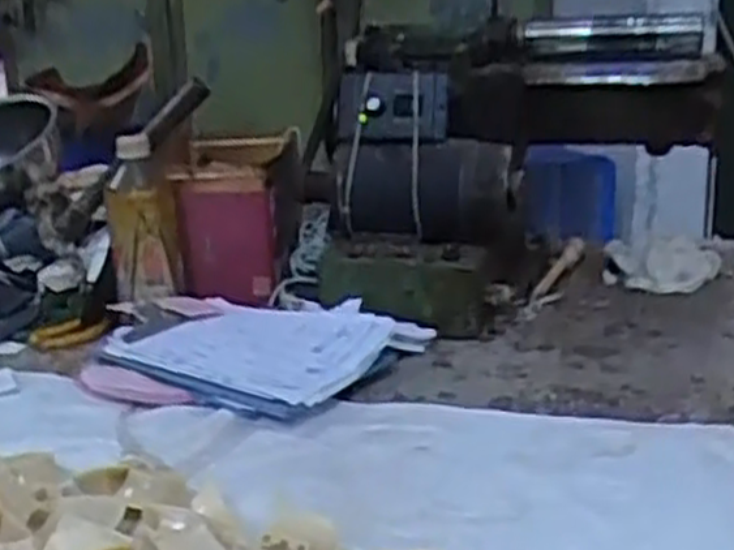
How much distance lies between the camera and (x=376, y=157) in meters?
0.914

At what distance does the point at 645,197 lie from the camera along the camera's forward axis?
2446 mm

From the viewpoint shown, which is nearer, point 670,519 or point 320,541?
point 320,541

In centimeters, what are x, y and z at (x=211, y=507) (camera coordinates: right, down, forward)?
(-8.9, 13.4, 58.9)

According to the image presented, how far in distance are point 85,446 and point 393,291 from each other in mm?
313

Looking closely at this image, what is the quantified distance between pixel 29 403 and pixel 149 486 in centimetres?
23.9

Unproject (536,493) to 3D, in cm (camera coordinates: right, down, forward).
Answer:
(10.8, 13.9, 66.9)

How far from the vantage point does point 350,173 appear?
35.69 inches

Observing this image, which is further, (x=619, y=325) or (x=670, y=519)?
(x=619, y=325)

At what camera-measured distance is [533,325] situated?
933mm

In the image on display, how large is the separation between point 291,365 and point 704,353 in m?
0.338

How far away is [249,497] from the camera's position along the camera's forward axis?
2.120ft

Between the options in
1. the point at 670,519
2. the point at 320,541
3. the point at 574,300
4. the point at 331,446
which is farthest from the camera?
the point at 574,300

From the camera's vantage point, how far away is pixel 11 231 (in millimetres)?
1083

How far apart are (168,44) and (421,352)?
72.69 inches

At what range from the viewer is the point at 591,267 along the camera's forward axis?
107.7 cm

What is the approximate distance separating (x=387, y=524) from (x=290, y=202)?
0.459 meters

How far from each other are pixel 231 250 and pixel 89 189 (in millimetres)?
202

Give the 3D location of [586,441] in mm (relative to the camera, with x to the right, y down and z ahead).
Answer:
(153, 116, 737)

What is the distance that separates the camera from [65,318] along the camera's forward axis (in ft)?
3.268

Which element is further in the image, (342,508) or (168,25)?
(168,25)

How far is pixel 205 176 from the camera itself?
37.69 inches

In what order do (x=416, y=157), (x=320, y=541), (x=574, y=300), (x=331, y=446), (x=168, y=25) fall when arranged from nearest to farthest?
(x=320, y=541) < (x=331, y=446) < (x=416, y=157) < (x=574, y=300) < (x=168, y=25)
